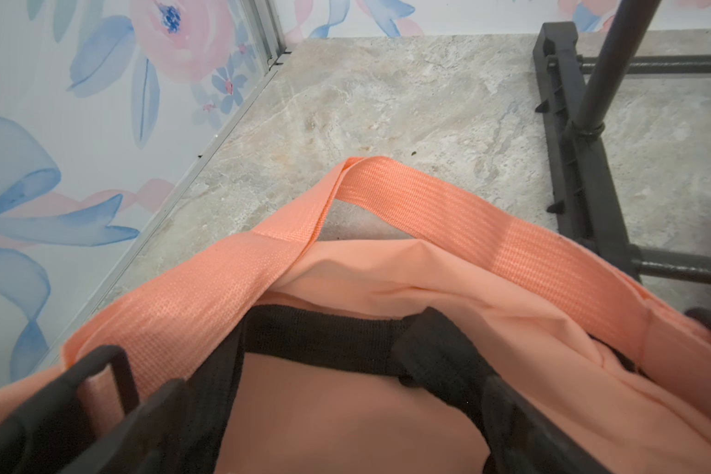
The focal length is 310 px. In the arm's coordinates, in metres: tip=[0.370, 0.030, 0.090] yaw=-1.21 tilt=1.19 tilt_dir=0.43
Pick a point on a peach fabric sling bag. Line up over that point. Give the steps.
Peach fabric sling bag: at (541, 306)
Spot straight below the gripper: (358, 421)
Offset right in the image ≈ 0.079 m
Offset up in the image ≈ 0.030 m
Image right, in the arm's axes = (cos(yaw), sin(yaw)) = (cos(-1.21), sin(-1.21)) = (0.353, -0.936)
Image up, in the arm's axes = (-sin(yaw), cos(yaw)) = (0.936, 0.353)
Move = offset right × image right + offset up × image up = 0.079 × (0.353, -0.936) + 0.030 × (0.936, 0.353) = (0.056, -0.063) m
Goal = tip + move = (0.370, 0.030) + (0.056, -0.063) = (0.426, -0.033) m
Distance to move = √(0.056² + (-0.063)²) = 0.084 m
Lined up already (within 0.02 m)? 0.084 ≥ 0.02, so no
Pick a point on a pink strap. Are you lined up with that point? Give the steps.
Pink strap: at (206, 293)
Spot straight below the gripper: (358, 421)
Offset right in the image ≈ -0.059 m
Offset up in the image ≈ 0.040 m
Image right, in the arm's axes = (cos(yaw), sin(yaw)) = (cos(-1.21), sin(-1.21)) = (0.353, -0.936)
Image up, in the arm's axes = (-sin(yaw), cos(yaw)) = (0.936, 0.353)
Move = offset right × image right + offset up × image up = -0.059 × (0.353, -0.936) + 0.040 × (0.936, 0.353) = (0.017, 0.069) m
Goal = tip + move = (0.370, 0.030) + (0.017, 0.069) = (0.387, 0.099) m
Distance to move = √(0.017² + 0.069²) = 0.071 m
Lined up (within 0.02 m)? 0.071 ≥ 0.02, so no
